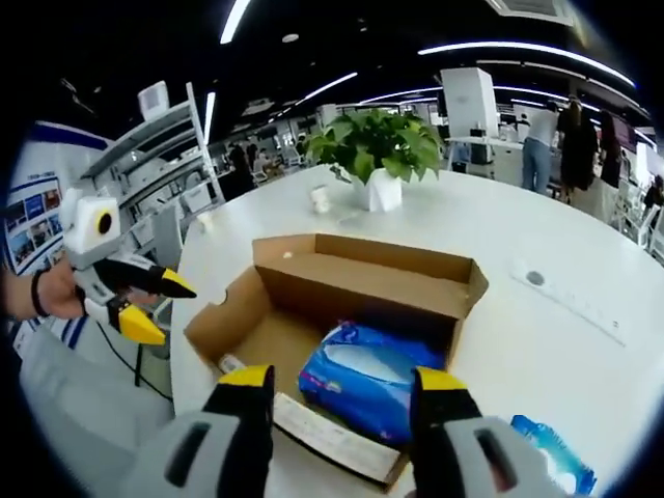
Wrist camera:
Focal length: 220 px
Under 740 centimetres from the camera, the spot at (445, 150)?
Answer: Yes.
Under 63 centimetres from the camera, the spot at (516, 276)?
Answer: Yes.
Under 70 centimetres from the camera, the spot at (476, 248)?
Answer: Yes.
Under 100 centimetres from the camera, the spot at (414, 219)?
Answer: Yes.
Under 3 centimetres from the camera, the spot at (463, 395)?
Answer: No.
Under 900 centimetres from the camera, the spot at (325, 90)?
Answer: Yes.
